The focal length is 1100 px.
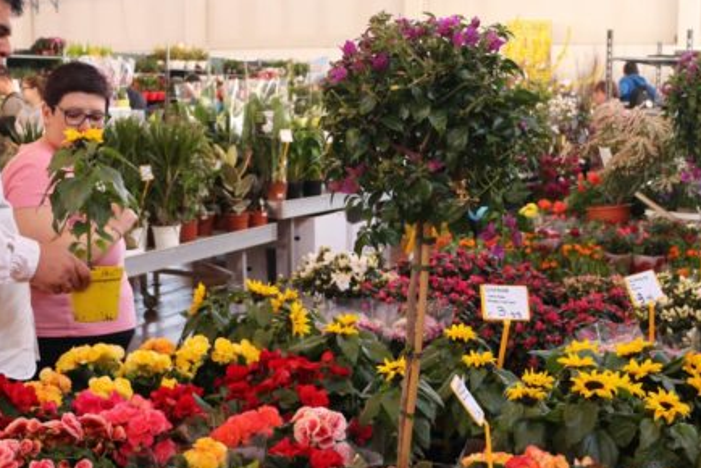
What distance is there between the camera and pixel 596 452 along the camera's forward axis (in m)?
2.07

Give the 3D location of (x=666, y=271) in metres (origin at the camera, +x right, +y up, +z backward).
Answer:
(1.19, -0.14, -4.12)

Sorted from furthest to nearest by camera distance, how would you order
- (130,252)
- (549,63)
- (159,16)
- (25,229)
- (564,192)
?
(159,16), (549,63), (564,192), (130,252), (25,229)

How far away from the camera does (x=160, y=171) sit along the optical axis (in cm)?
471

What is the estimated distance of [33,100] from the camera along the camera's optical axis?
610cm

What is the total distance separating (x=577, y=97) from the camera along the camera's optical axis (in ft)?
29.4

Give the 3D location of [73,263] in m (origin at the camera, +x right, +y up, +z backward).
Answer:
(-0.58, -0.06, -2.31)

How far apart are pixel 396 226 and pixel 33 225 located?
4.00 ft

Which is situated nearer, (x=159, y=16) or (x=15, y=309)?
(x=15, y=309)

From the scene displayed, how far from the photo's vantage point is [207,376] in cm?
249

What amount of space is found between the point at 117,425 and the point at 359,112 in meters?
0.65

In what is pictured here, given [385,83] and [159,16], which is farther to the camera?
[159,16]

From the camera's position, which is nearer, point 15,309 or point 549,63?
point 15,309

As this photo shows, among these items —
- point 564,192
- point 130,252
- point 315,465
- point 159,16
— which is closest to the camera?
point 315,465

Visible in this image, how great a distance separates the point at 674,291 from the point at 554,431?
160 centimetres

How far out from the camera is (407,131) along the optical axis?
186 cm

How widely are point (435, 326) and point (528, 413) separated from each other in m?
1.07

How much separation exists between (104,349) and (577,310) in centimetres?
163

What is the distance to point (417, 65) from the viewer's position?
1.83 m

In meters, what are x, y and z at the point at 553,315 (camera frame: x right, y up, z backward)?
(0.61, -0.25, -3.30)

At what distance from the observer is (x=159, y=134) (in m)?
4.69

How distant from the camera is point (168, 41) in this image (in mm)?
18320

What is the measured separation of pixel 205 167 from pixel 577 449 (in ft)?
10.4
